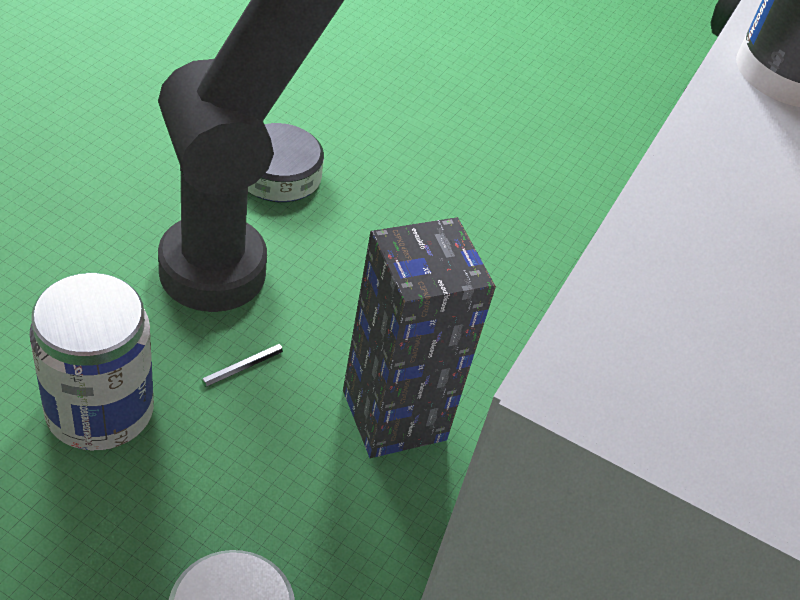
the box at 415,333 to the jar at 93,360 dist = 8.8 in
the jar at 93,360 distance from viewpoint = 28.3 in
Euclidean the can at 290,165–the spot at 264,194 = 1.5 in
